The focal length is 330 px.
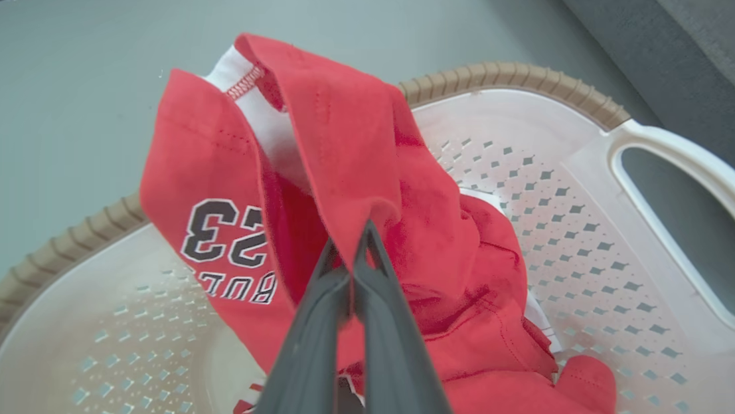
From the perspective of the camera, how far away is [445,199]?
0.185m

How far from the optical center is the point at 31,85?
0.266 metres

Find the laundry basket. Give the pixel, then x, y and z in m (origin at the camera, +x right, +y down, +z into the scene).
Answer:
(555, 230), at (0.122, 0.015, 0.211)

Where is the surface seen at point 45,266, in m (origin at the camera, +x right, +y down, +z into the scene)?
(-0.112, 0.021, 0.101)

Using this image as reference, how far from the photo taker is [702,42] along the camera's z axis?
0.237 m

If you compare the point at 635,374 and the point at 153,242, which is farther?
the point at 635,374

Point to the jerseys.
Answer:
[382,183]

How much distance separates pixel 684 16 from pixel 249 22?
1.201 feet

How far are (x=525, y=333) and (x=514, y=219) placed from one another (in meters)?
0.078

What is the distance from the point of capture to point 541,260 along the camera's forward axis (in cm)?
23.0

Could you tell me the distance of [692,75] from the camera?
257 millimetres

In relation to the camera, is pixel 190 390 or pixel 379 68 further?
pixel 379 68

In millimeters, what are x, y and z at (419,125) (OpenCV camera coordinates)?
(27, -41, 165)

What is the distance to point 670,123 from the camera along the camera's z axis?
301 millimetres

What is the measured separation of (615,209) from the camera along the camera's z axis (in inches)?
6.83

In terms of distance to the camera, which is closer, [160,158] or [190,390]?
[160,158]

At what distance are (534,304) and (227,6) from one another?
1.285ft

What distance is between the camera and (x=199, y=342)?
21.1 centimetres

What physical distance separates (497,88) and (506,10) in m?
0.272
